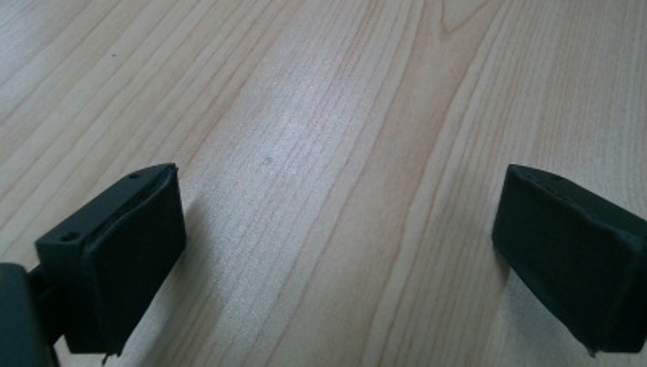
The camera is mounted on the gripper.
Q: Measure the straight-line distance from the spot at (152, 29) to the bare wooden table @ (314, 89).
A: Around 67 millimeters
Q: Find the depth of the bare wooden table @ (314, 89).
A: Around 121 millimeters
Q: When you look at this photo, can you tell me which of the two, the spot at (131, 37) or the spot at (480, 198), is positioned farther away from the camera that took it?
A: The spot at (131, 37)
